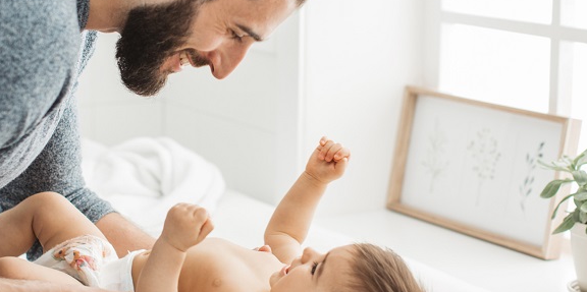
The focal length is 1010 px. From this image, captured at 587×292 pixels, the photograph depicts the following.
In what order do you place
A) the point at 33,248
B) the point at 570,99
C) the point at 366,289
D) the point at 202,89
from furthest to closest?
the point at 202,89, the point at 570,99, the point at 33,248, the point at 366,289

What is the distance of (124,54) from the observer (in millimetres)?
1396

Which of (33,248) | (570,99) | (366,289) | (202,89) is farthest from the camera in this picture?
(202,89)

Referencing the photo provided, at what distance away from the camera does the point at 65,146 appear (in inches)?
69.6

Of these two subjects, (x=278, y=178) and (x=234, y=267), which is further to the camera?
(x=278, y=178)

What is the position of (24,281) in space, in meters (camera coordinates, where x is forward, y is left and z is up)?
(1.35, 0.36, -0.18)

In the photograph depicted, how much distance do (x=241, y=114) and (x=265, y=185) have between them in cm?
23

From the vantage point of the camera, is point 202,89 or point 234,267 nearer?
point 234,267

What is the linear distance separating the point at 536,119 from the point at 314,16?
60cm

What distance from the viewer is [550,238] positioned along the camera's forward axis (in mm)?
2247

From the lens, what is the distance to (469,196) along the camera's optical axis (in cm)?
247

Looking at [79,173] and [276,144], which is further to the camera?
[276,144]

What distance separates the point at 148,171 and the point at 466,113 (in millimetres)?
815

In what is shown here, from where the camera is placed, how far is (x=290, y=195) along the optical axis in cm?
180

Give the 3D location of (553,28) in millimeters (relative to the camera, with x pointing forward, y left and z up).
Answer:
(2280, -580, 262)

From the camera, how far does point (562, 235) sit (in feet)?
7.41

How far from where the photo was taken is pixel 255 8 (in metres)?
1.33

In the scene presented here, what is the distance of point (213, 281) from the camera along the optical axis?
60.4 inches

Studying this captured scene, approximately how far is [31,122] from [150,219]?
44.3 inches

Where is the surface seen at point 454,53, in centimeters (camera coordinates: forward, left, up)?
(262, -41, 24)

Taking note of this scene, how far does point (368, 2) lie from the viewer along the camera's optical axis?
8.46ft

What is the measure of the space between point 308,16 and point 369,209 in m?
0.55

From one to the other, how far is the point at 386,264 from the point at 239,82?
1436 mm
